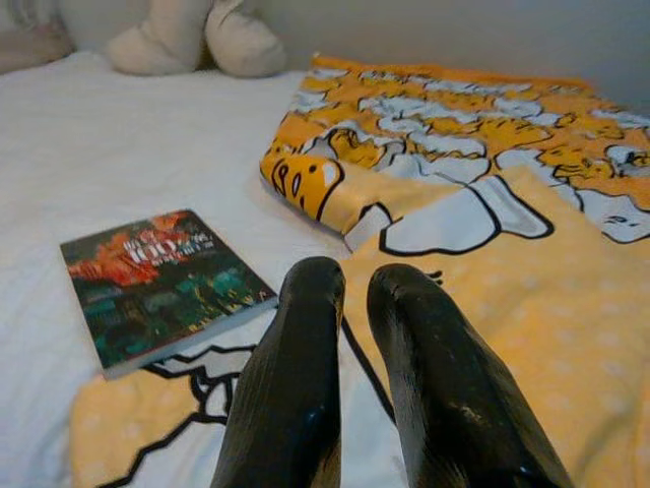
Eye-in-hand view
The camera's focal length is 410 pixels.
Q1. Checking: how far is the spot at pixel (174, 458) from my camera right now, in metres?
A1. ~0.239 metres

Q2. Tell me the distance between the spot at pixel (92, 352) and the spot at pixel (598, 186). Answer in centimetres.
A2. ~62.9 centimetres

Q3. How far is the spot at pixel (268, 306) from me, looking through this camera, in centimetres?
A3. ~35.0 centimetres

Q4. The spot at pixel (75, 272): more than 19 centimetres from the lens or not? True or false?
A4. true

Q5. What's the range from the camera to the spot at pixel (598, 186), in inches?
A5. ~22.3 inches

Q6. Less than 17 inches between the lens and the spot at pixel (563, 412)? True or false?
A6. true

